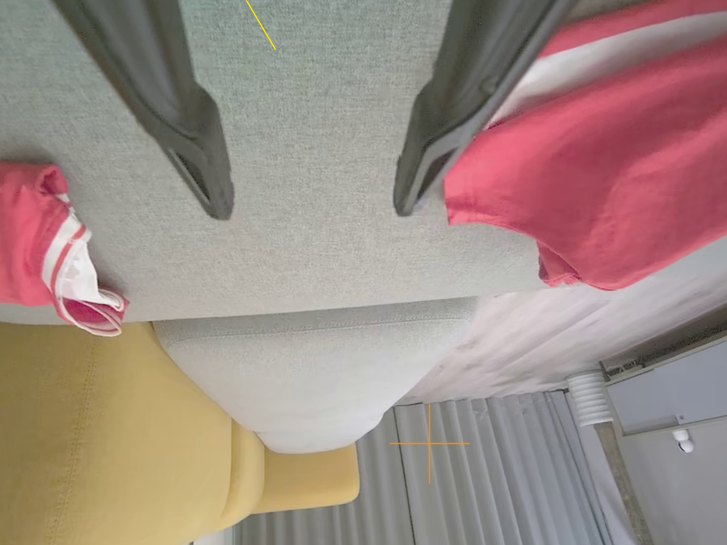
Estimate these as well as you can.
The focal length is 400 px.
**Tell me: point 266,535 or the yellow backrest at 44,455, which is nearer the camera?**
The yellow backrest at 44,455.

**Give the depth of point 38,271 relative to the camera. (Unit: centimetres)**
23.1 cm.

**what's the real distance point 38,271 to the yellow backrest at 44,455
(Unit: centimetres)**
36.5 cm.

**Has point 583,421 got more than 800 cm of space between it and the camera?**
No.

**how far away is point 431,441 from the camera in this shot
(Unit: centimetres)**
373.6 cm.

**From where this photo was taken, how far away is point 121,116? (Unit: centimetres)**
18.1 cm.

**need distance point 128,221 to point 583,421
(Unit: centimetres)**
365.3 cm.

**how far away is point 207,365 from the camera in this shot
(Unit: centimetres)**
68.9 cm.

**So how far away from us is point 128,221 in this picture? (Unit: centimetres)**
25.0 cm.

